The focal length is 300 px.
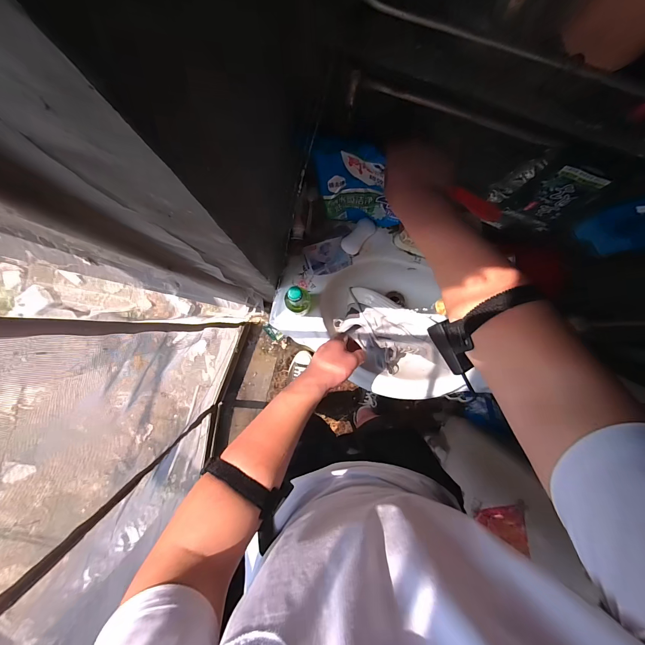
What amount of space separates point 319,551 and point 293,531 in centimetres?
6.2

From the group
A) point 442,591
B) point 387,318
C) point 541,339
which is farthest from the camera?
point 387,318

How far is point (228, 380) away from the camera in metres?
1.300

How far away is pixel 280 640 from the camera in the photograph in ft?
0.677

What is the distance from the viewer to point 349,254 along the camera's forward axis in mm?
668

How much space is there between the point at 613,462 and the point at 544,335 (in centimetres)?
10.4

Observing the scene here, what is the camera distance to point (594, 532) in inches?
7.87

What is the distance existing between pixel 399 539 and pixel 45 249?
0.404 metres

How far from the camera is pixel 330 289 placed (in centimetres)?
71.6

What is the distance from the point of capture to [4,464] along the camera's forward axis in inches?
58.33

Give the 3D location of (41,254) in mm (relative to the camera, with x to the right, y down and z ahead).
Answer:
(-230, -55, 245)

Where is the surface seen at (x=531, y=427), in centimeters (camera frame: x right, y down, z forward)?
(19.2, 9.7, 27.5)

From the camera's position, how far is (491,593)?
0.221m

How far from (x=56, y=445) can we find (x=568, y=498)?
1.991 metres

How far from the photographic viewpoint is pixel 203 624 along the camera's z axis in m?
0.247

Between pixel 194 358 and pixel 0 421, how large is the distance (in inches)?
43.08

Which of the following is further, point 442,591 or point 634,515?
point 442,591

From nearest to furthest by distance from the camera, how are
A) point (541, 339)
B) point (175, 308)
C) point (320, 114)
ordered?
point (541, 339) → point (320, 114) → point (175, 308)

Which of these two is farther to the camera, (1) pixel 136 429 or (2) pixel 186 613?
(1) pixel 136 429

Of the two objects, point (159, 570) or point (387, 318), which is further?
point (387, 318)

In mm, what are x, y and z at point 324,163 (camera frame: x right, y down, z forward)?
(3, -281, 531)

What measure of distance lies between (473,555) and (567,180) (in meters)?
0.381

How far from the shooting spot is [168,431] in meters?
1.439
